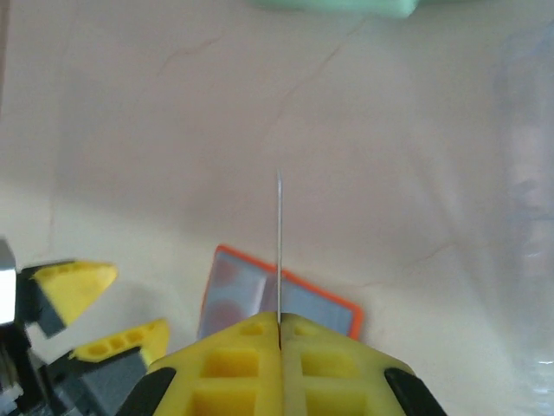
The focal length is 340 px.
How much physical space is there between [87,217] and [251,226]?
0.828 ft

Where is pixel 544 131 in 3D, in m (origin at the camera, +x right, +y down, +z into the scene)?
(0.156, -0.044, 0.194)

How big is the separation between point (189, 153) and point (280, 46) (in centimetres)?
13.4

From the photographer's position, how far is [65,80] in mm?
464

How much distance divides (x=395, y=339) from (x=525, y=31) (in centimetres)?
21.1

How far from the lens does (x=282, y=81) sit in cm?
28.7

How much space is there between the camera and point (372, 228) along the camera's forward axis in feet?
0.808

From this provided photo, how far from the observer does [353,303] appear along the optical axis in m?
0.252

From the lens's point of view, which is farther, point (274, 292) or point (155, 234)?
point (155, 234)

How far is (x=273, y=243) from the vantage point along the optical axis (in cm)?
28.9

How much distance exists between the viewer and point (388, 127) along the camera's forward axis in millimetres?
242

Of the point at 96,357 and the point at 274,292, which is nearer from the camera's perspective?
the point at 96,357

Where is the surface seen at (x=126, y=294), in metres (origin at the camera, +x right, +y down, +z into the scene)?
(-0.169, 0.098, 0.385)

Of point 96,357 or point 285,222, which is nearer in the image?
point 96,357

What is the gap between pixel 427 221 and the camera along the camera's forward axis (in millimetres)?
228

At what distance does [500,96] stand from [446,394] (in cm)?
19.2

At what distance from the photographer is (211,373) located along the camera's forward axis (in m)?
0.071

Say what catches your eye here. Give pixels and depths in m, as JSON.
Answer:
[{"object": "card holder", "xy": [260, 290], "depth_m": 0.283}]
